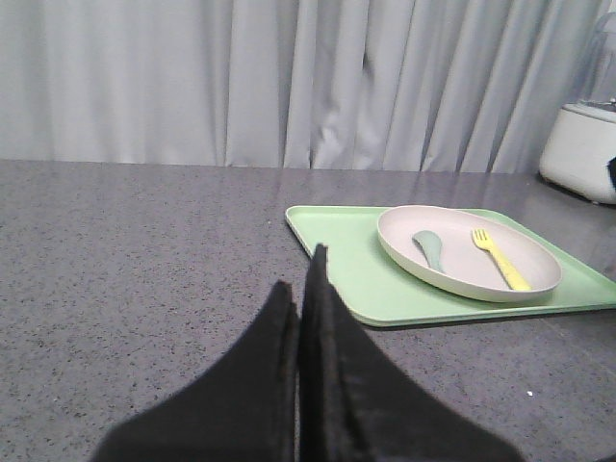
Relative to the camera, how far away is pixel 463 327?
472mm

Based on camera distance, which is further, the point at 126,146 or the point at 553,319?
the point at 126,146

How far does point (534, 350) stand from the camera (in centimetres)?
45.4

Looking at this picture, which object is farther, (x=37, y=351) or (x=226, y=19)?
(x=226, y=19)

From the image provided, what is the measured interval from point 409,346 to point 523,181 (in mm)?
731

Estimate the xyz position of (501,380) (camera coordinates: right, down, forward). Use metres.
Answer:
(0.165, 0.146, 0.407)

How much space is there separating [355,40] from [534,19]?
1.281ft

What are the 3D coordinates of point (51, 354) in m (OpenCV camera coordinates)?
(-0.193, 0.109, 0.356)

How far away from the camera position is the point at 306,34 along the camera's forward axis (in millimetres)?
778

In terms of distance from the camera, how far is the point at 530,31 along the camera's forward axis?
948 millimetres

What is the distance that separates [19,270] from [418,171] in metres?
0.746

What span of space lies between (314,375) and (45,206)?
57.8 cm

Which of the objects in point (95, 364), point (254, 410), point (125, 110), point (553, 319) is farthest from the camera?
point (125, 110)

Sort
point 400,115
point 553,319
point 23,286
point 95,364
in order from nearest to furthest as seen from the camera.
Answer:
point 95,364
point 23,286
point 553,319
point 400,115

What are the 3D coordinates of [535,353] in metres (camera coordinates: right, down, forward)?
(0.215, 0.136, 0.451)

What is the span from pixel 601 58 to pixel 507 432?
97.2cm

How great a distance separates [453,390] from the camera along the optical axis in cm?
38.7

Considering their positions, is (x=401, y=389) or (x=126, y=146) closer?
(x=401, y=389)

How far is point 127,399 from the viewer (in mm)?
329

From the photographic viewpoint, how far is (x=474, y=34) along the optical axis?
2.948ft

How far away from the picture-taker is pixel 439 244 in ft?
1.990

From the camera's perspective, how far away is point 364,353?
0.278 feet

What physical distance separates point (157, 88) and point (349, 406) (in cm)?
73.8
